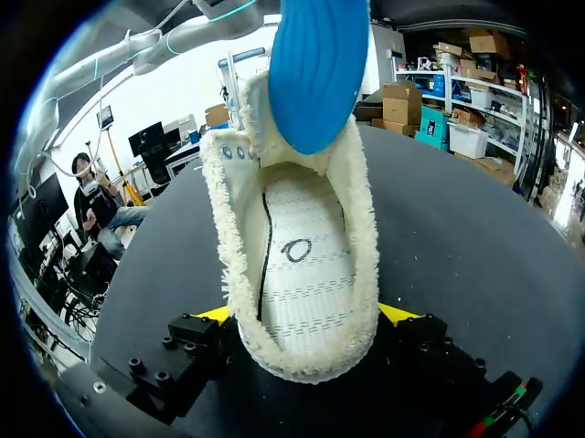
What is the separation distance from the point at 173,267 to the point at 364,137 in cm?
52.7

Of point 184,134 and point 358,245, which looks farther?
point 184,134

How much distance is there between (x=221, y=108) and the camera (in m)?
1.368

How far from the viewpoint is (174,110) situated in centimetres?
207.6

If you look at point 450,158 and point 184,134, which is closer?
point 450,158

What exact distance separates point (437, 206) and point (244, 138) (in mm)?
215

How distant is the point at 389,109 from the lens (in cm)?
153.1

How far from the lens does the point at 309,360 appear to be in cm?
6.1

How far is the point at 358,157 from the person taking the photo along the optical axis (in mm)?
99

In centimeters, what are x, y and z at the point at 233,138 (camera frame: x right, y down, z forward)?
(-5.0, -6.6, 11.7)

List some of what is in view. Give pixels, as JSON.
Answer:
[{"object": "shoe", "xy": [249, 120]}]

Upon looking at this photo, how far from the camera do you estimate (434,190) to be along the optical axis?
0.218m

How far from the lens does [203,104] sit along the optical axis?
7.216ft

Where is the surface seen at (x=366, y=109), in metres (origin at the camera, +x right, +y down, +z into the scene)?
(0.683, -1.371, 1.761)

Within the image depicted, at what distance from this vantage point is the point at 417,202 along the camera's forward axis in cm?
20.0

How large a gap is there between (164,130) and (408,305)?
3553 millimetres

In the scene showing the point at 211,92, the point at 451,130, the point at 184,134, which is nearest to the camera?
the point at 451,130

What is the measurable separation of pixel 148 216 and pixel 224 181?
0.963 feet
